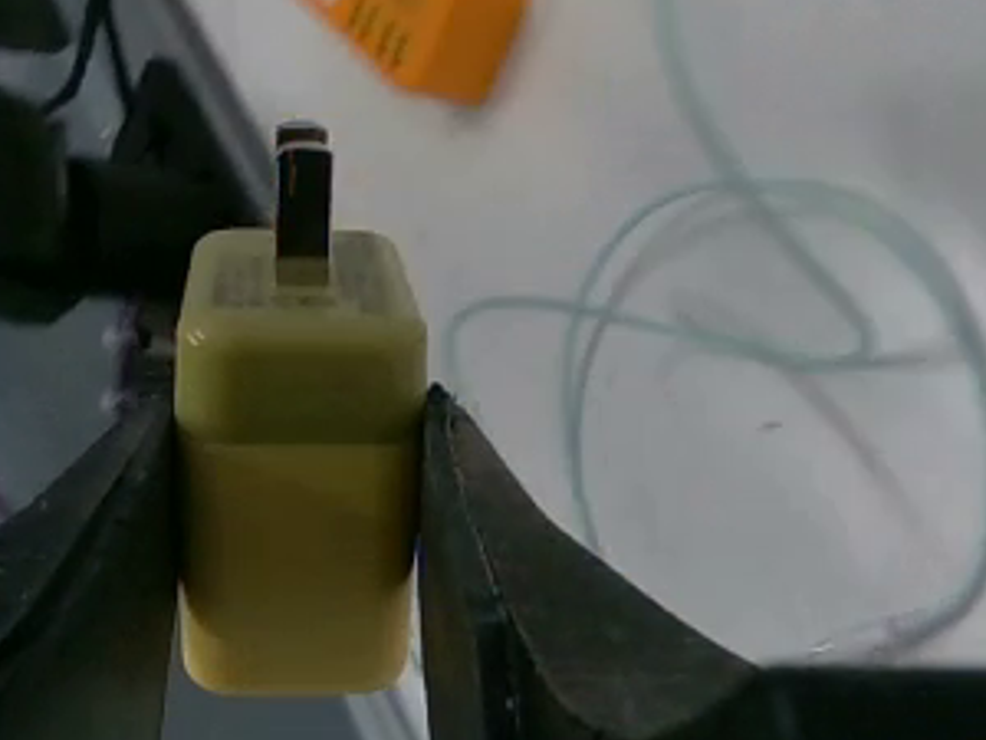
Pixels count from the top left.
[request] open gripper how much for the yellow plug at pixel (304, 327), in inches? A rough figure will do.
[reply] About 1 inch.
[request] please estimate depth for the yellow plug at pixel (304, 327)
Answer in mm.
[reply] About 132 millimeters.
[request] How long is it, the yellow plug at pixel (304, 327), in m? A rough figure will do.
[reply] About 0.06 meters.
